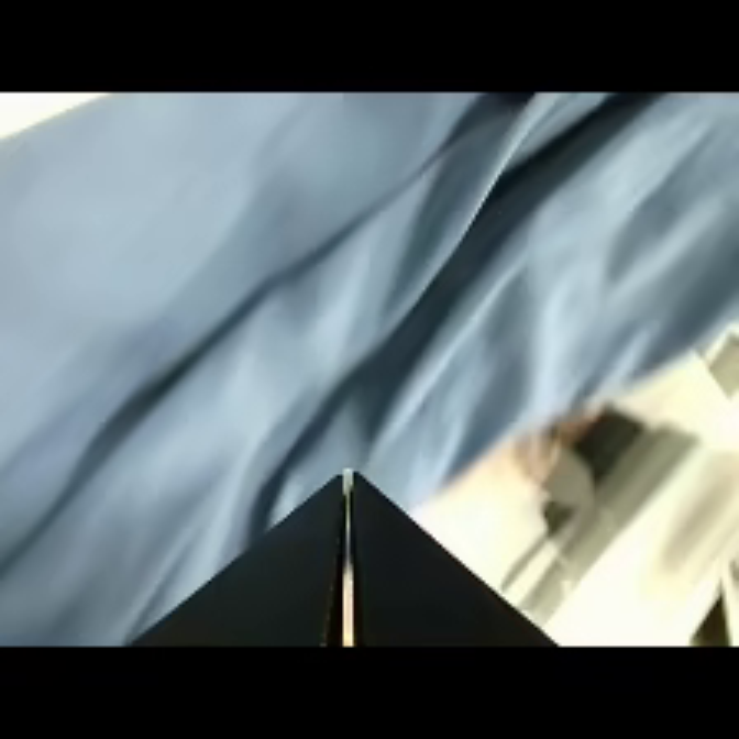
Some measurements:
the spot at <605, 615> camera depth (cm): 46.7
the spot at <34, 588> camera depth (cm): 22.2
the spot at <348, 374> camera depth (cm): 27.2
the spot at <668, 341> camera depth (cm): 42.4
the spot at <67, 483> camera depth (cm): 21.7
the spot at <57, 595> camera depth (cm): 22.8
